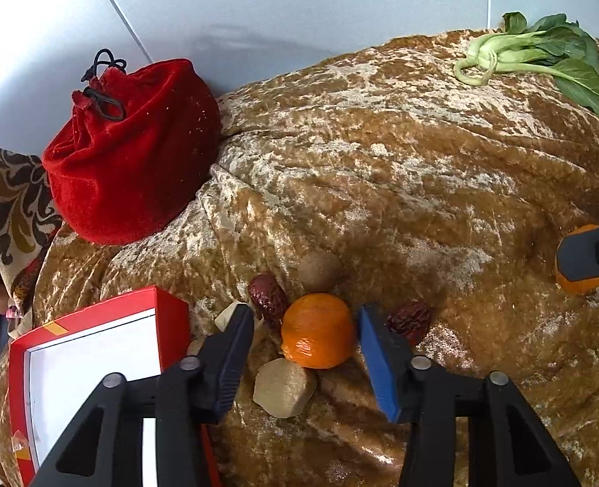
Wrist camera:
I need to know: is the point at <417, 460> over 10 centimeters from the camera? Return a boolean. false
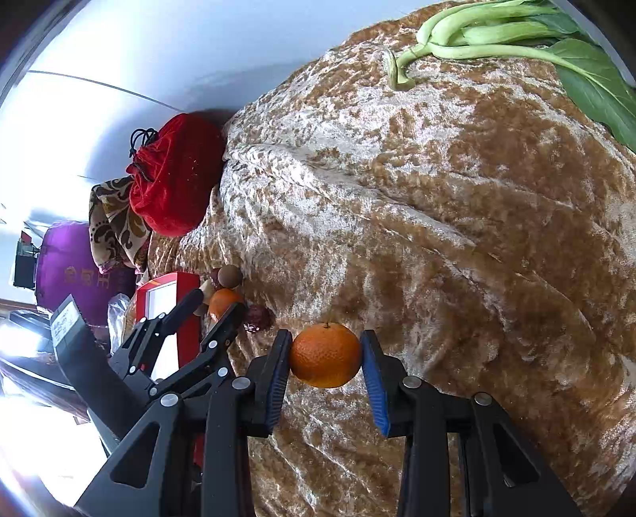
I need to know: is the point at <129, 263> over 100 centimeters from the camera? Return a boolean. false
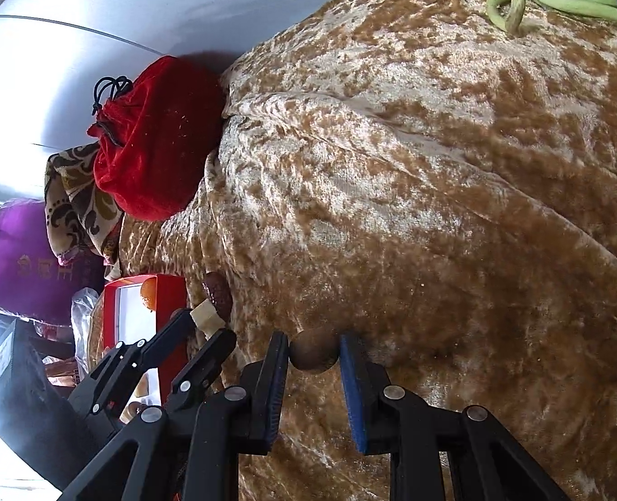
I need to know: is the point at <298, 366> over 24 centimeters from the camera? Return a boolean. false
